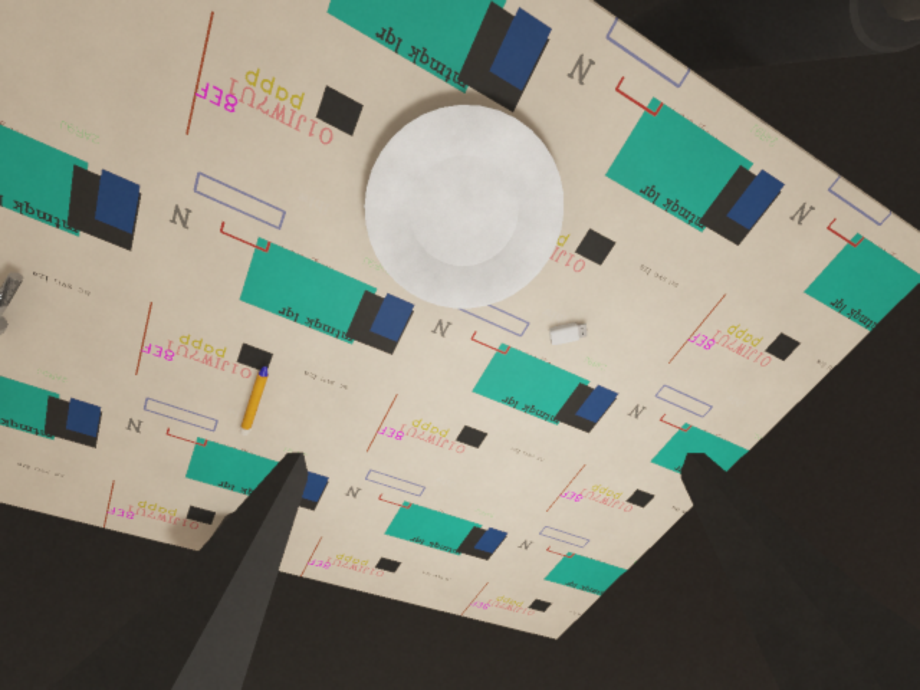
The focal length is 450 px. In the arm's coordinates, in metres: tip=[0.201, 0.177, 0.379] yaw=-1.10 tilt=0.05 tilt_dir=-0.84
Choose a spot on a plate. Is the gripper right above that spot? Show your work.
Plate: at (465, 206)
Spot straight below the gripper: (451, 214)
Gap right in the picture ≈ 0.011 m
Gap up in the picture ≈ 0.007 m
Picture right, in the arm's axes = (cos(yaw), sin(yaw)) = (cos(-1.10), sin(-1.10)) = (0.454, -0.891)
Picture up, in the arm's axes = (-sin(yaw), cos(yaw)) = (0.891, 0.454)
Move = gap right × picture right + gap up × picture up = 0.011 × (0.454, -0.891) + 0.007 × (0.891, 0.454) = (0.011, -0.007) m
Target = tip + move = (0.201, 0.177) + (0.011, -0.007) = (0.212, 0.170) m
Distance to move = √(0.011² + (-0.007)²) = 0.013 m
Lined up (within 0.02 m)? 0.013 < 0.02, so yes
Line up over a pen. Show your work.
Pen: at (253, 401)
Spot straight below the gripper: (451, 214)
Gap right in the picture ≈ -0.202 m
Gap up in the picture ≈ -0.182 m
Picture right, in the arm's axes = (cos(yaw), sin(yaw)) = (cos(-1.10), sin(-1.10)) = (0.454, -0.891)
Picture up, in the arm's axes = (-sin(yaw), cos(yaw)) = (0.891, 0.454)
Move = gap right × picture right + gap up × picture up = -0.202 × (0.454, -0.891) + (-0.182) × (0.891, 0.454) = (-0.254, 0.097) m
Target = tip + move = (0.201, 0.177) + (-0.254, 0.097) = (-0.053, 0.274) m
Distance to move = √((-0.254)² + 0.097²) = 0.272 m
Lined up to begin with (within 0.02 m)? 0.272 ≥ 0.02, so no
